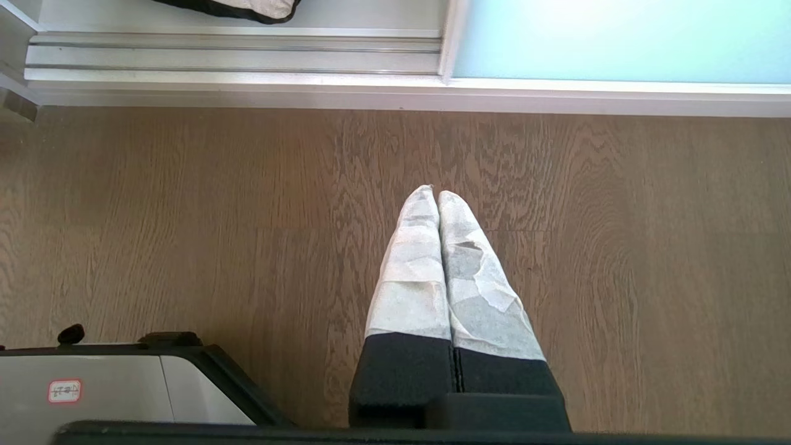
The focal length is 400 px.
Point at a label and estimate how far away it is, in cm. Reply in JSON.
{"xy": [64, 388], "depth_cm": 39.2}
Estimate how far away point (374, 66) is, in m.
0.672
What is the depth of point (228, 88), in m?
0.677
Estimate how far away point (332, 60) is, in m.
0.673
